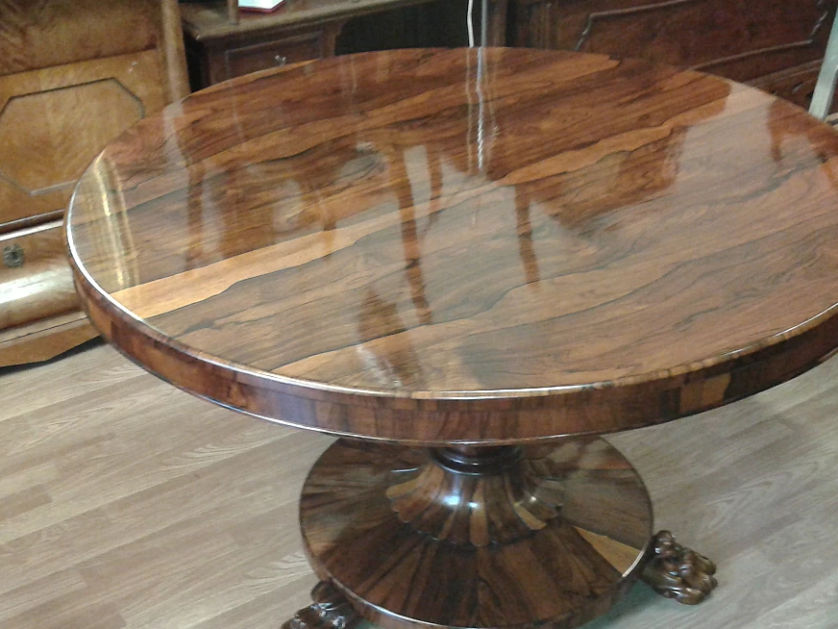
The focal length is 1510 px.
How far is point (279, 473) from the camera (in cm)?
282.4
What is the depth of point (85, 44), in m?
2.926
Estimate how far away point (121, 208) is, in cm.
213.8
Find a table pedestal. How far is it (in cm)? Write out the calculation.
Pixel: (476, 544)
Edge pixels: (309, 556), (711, 564)
Size in pixels = √((711 − 309)² + (564 − 556)²) = 402 px
Physical size ≈ 66.6 cm
Depth = focal length × physical size / size in pixels = 1510 × 66.6 / 402 = 250.2 cm
